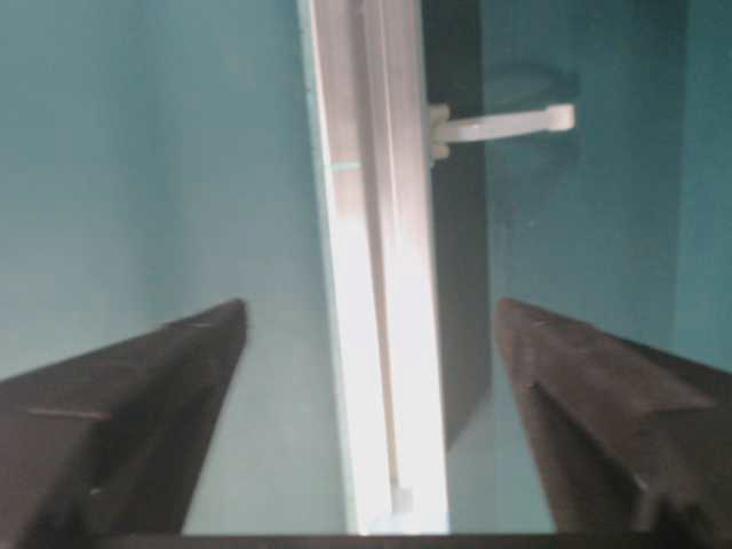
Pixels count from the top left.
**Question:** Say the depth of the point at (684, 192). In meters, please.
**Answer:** 0.263 m.

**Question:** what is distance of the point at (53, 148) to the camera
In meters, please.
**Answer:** 0.262 m.

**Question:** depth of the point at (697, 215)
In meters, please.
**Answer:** 0.265 m.

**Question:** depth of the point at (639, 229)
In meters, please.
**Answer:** 0.268 m.

